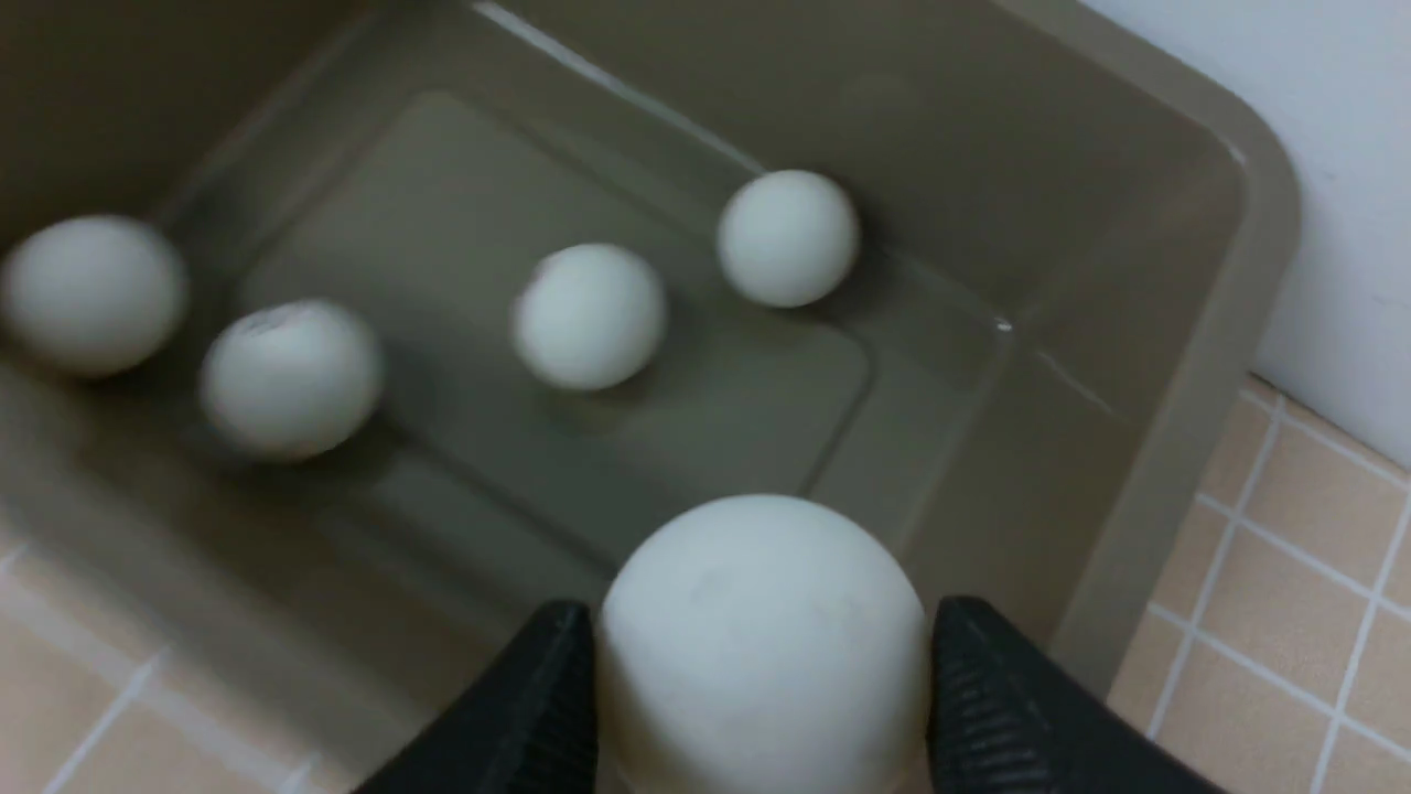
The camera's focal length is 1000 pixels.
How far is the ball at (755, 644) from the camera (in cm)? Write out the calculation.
True span: about 3.7 cm
Endpoints: (598, 644), (927, 644)
Span in pixels = 927 - 598 = 329 px
Distance from the camera = focal length * true span / span in pixels = 1000 * 3.7 / 329 = 11.2 cm
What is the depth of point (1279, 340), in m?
0.320
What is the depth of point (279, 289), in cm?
29.1
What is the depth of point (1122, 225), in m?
0.275
